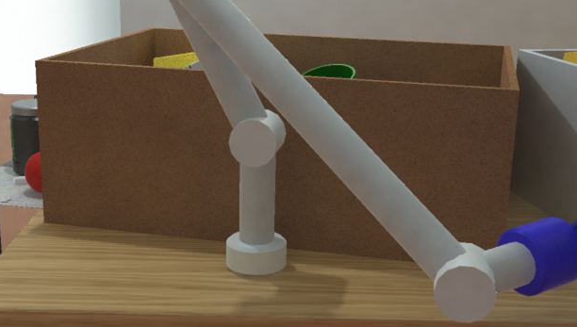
[INFO] the spot at (120, 171) distance from lens (inches): 42.9
[INFO] the spot at (97, 49) distance from lens (inches): 48.4
[INFO] the spot at (549, 160) distance from lens (inches): 47.7
[INFO] the spot at (165, 207) distance from lens (inches): 42.8
[INFO] the spot at (455, 4) distance from lens (inches): 71.0
[INFO] the spot at (114, 211) distance from lens (inches): 43.5
